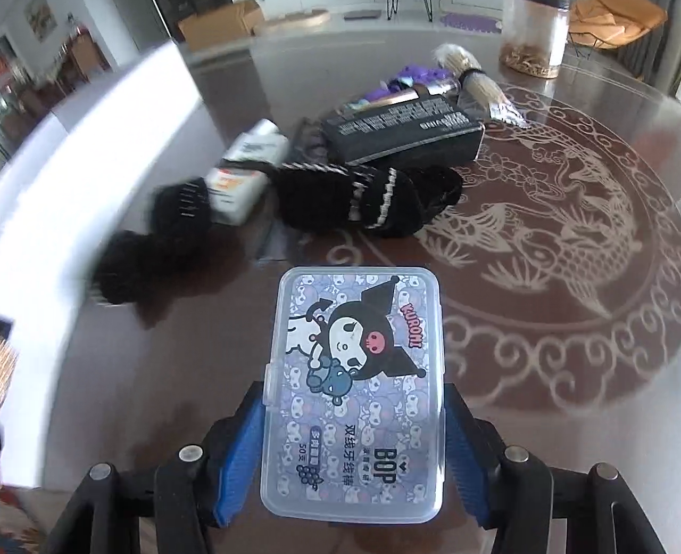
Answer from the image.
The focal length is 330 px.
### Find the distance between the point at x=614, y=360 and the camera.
0.130 m.

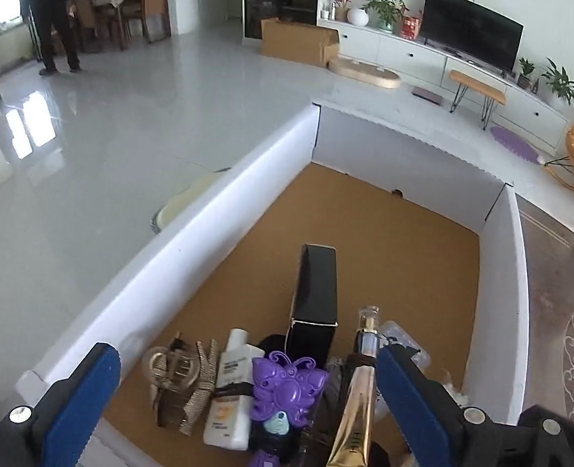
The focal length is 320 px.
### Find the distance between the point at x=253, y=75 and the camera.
2.296 m.

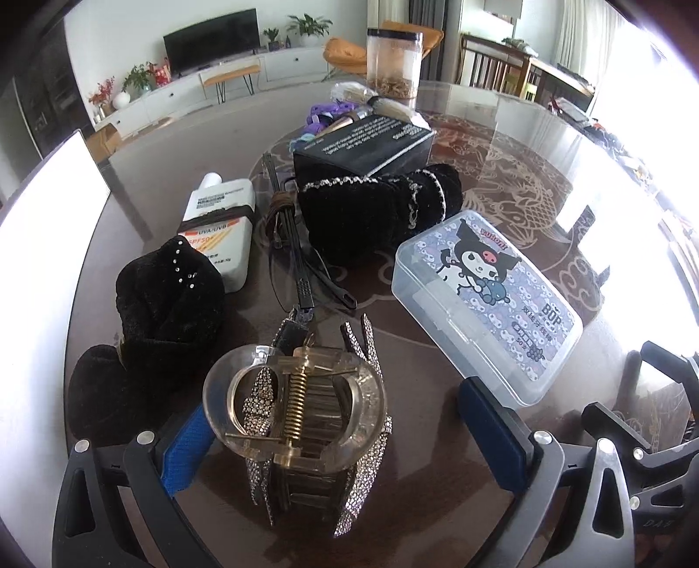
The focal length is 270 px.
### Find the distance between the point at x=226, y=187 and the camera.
0.159 m.

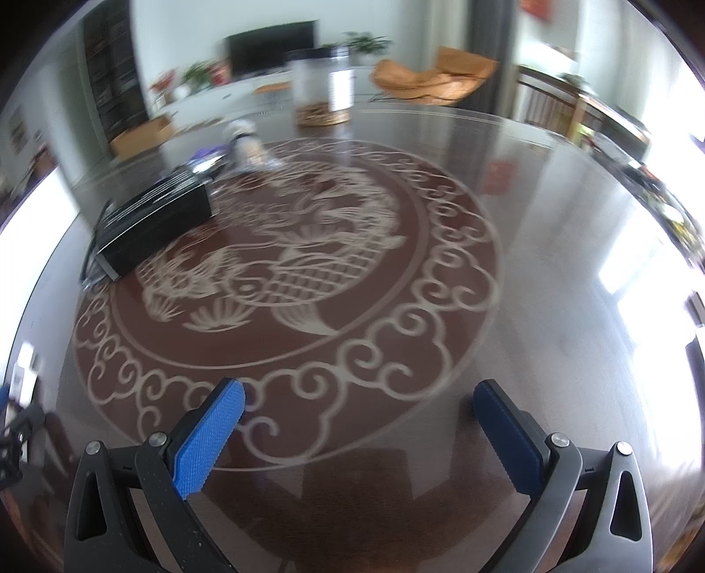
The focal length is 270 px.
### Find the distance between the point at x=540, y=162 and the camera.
0.280 m.

